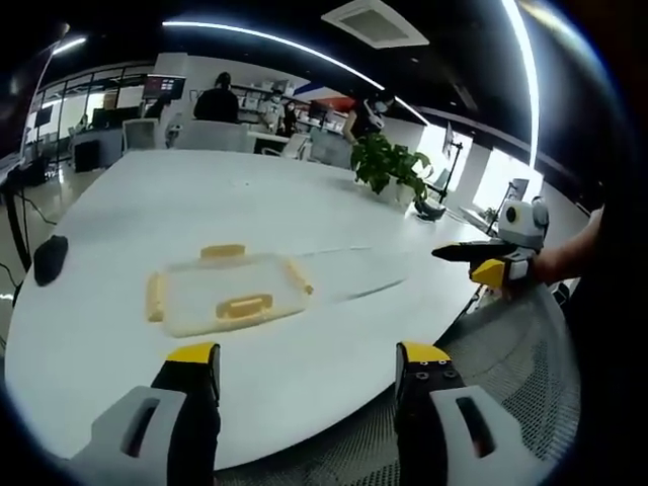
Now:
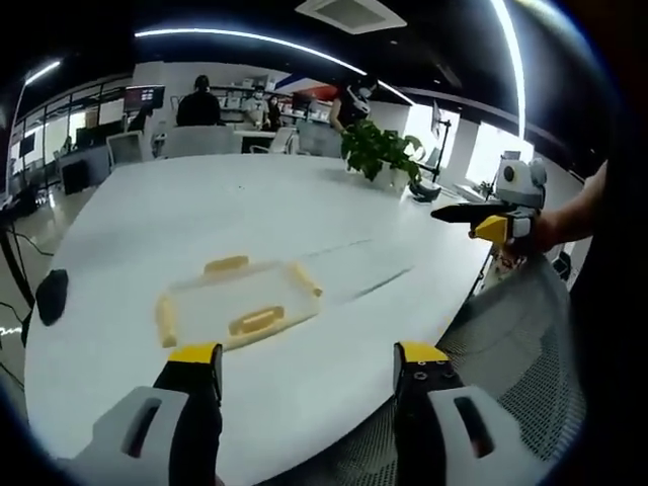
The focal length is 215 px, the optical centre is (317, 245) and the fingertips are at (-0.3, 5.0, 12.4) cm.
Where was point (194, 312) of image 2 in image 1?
[185, 291]
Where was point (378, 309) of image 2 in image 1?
[368, 314]
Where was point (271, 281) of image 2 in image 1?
[265, 273]
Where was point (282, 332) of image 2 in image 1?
[270, 323]
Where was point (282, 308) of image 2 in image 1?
[271, 297]
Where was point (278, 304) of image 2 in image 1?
[268, 292]
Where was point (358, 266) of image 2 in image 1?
[353, 271]
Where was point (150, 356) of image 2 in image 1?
[136, 330]
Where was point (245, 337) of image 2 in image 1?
[231, 322]
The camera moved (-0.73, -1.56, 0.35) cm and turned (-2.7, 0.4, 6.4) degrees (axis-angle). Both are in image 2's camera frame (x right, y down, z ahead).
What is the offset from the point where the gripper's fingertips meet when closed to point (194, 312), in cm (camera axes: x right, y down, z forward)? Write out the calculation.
Match in image 1: (185, 291)
Lens distortion: large, but it mostly cancels out here
Corrected for the turn = (185, 291) rotated by (2.7, -0.4, -6.4) degrees = (190, 295)
Disparity in y = 295 − 312 = -17 px
Pixels from centre = 295 − 245 = 50 px
Depth = (focal length × move down − pixels from centre × move ahead) / disparity = (215 × (-1.56) − 50 × 0.35) / (-17) = (-335.4 − 17.5) / (-17) = -352.9 / (-17) = 20.8 cm
Right of the camera ≈ -14.1 cm
Down from the camera ≈ 7.6 cm
Offset = (right, down, depth) − fingertips = (-14.1, 7.6, 20.8) − (-0.3, 5.0, 12.4) = (-13.8, 2.6, 8.4) cm
If I closed now, would that point be between the fingertips? no
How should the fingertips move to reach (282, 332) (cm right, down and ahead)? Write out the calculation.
Match in image 1: (270, 323)
Lens distortion: too large to triangulate
Estimated depth ≈ 21.8 cm
Right of the camera ≈ -3.7 cm
Down from the camera ≈ 9.4 cm
Offset = (right, down, depth) − fingertips = (-3.7, 9.4, 21.8) − (-0.3, 5.0, 12.4) = (-3.4, 4.4, 9.4) cm
If I closed now, would that point be between the fingertips? no
